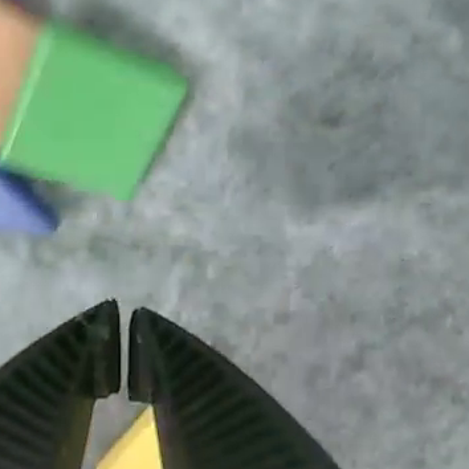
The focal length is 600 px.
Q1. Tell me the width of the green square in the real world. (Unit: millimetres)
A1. 35 millimetres

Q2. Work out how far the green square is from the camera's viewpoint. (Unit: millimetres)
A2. 138 millimetres

